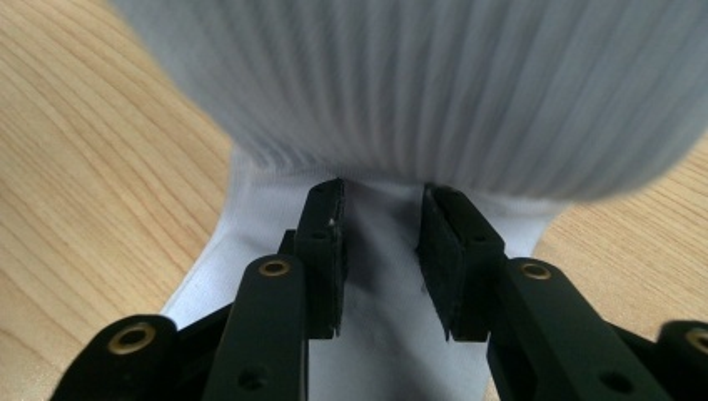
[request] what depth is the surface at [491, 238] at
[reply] In camera coordinates, the surface at [491, 238] has a depth of 7.2 cm.
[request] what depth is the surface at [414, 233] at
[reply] In camera coordinates, the surface at [414, 233] has a depth of 10.0 cm.
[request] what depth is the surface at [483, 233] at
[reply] In camera coordinates, the surface at [483, 233] has a depth of 7.4 cm.
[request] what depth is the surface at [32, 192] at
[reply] In camera coordinates, the surface at [32, 192] has a depth of 11.9 cm.
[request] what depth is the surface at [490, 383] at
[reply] In camera coordinates, the surface at [490, 383] has a depth of 8.3 cm.
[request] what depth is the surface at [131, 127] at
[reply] In camera coordinates, the surface at [131, 127] has a depth of 13.3 cm.
